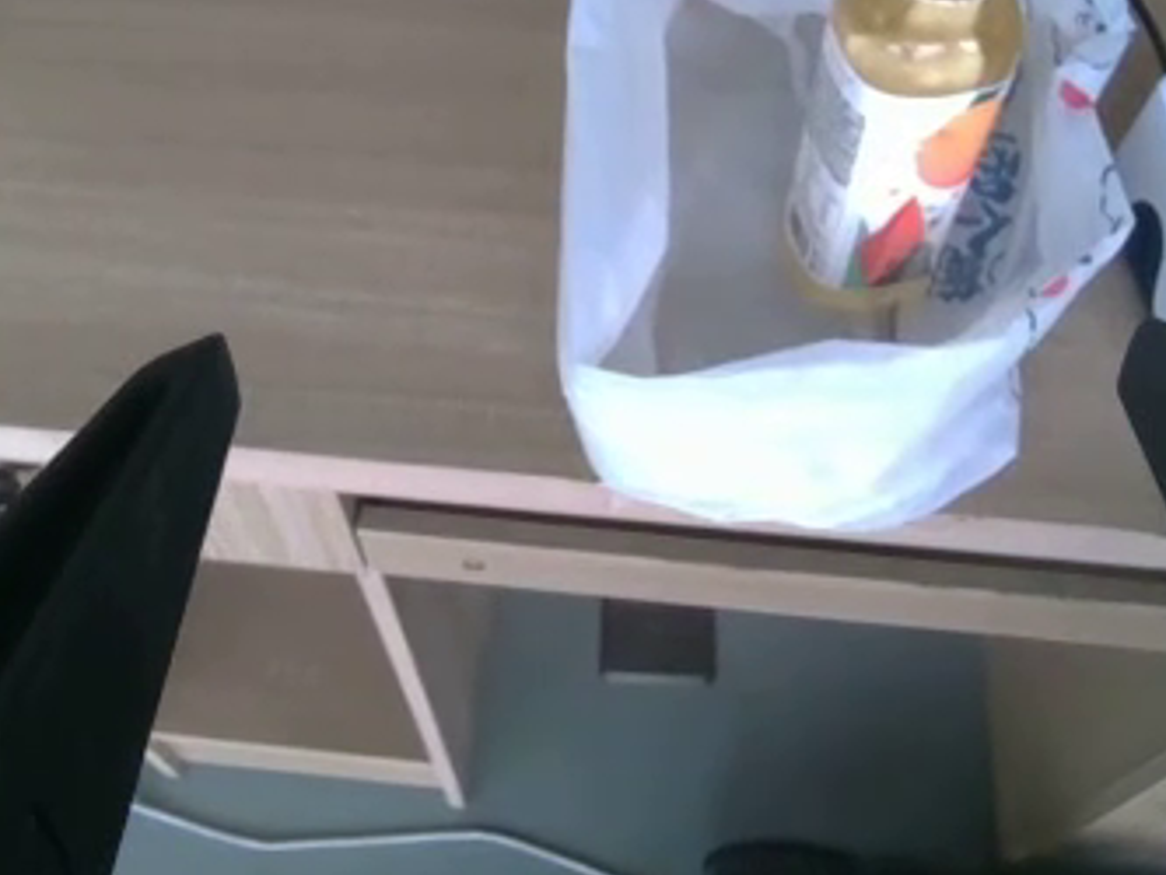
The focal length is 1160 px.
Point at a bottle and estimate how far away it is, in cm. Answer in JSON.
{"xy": [929, 26], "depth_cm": 37.5}
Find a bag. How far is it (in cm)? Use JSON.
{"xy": [758, 418], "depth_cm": 36.0}
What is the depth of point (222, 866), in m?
1.017
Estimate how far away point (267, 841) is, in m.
1.030
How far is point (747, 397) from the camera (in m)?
0.353
